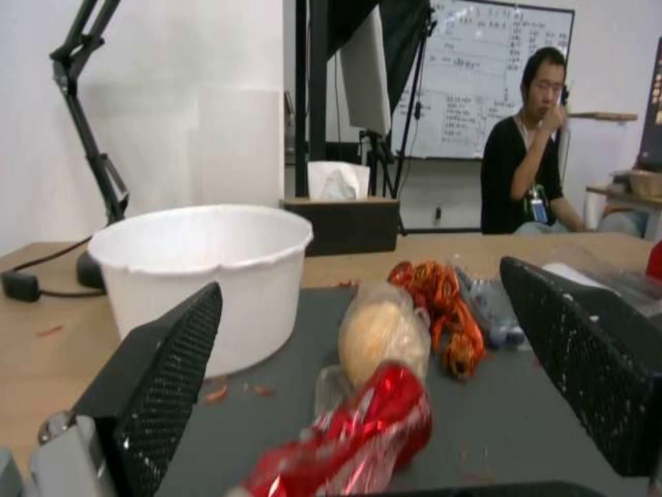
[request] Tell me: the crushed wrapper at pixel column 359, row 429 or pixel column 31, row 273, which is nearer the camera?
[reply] The crushed wrapper at pixel column 359, row 429 is nearer.
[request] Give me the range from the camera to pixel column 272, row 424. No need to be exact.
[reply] Depth: 11 inches.
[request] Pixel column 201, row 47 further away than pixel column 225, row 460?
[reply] yes
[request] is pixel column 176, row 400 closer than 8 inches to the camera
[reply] yes
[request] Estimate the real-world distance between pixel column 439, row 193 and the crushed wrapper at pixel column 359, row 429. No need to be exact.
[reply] Roughly 112 inches.
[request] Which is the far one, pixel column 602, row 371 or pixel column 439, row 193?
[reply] Pixel column 439, row 193 is further away.
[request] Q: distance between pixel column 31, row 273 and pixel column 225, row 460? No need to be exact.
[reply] It's about 19 inches.
